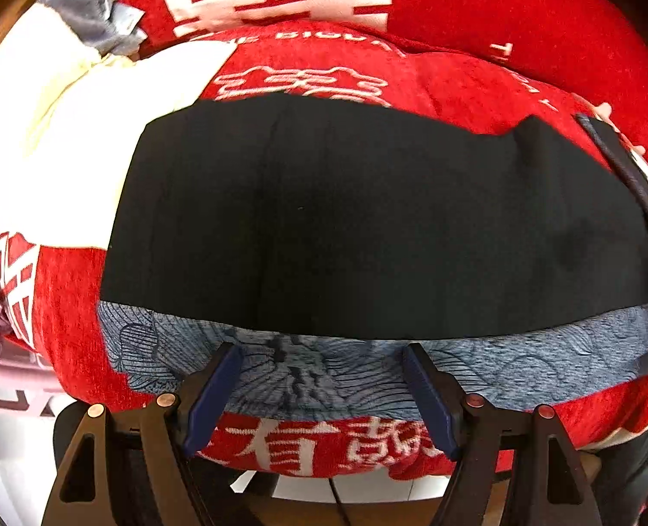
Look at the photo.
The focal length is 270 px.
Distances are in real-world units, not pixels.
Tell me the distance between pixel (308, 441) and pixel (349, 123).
~18.9 cm
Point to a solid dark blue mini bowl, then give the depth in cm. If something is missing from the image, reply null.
null
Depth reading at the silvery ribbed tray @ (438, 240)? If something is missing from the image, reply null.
null
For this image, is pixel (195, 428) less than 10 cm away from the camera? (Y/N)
Y
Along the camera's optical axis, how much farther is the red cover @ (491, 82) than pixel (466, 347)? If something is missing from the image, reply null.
~12.0 cm
